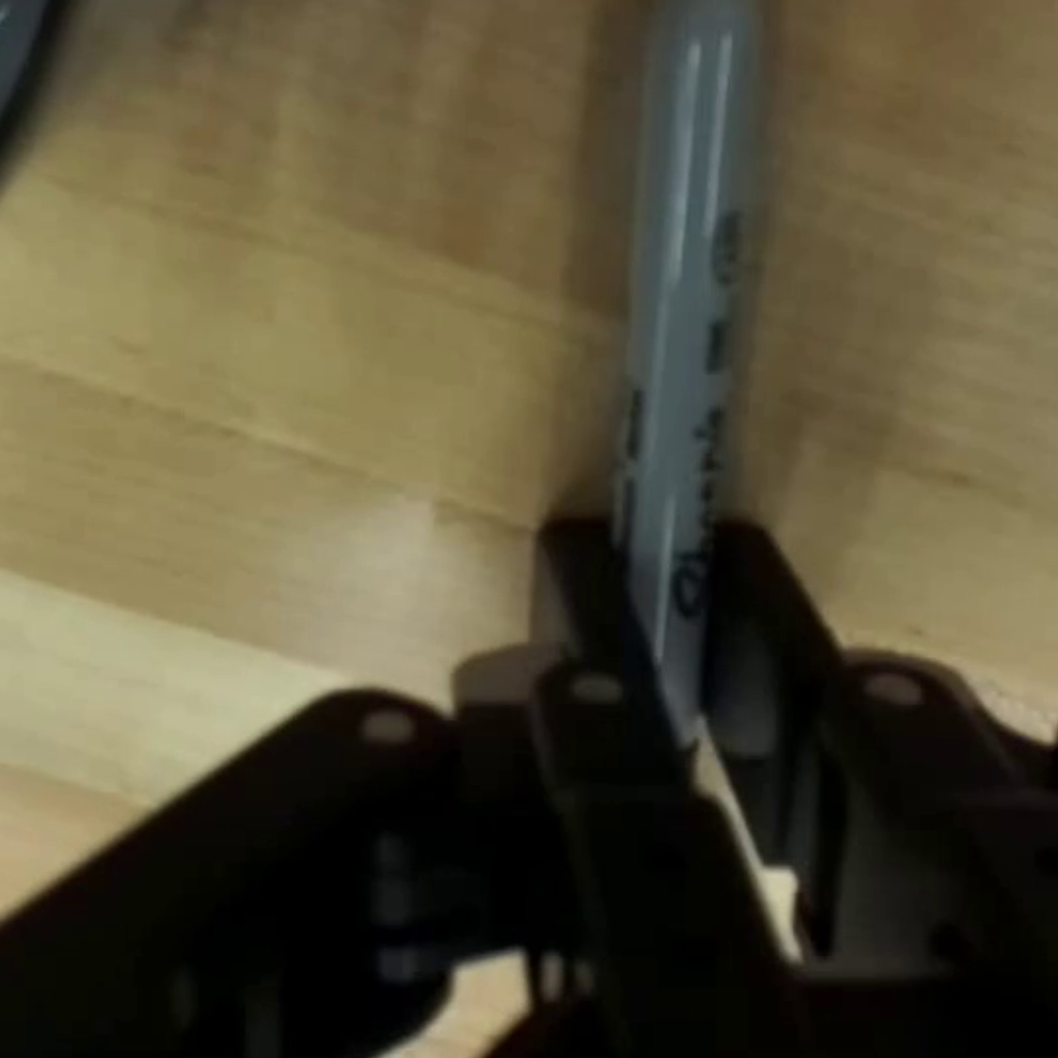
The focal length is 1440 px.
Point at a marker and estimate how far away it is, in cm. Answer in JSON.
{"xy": [703, 34], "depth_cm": 13.8}
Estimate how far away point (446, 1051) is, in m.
0.20
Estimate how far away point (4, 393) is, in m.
0.16
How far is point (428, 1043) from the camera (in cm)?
19.9
